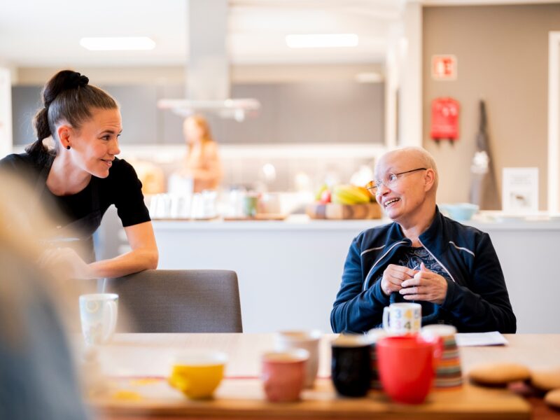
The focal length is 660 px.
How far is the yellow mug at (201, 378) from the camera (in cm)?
104.1
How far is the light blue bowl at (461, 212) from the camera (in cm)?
353.1
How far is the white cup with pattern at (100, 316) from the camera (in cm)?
149.6
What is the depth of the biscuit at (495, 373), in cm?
111.2
